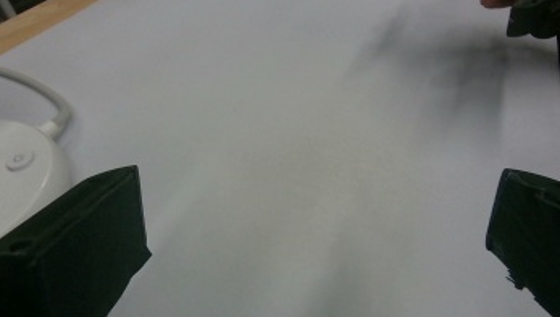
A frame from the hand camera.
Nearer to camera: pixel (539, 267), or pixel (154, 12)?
pixel (539, 267)
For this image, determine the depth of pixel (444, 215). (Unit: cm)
22.5 cm
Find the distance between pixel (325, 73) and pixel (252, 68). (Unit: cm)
6.8 cm
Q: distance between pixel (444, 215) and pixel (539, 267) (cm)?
16.2 cm
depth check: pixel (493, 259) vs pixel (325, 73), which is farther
pixel (325, 73)
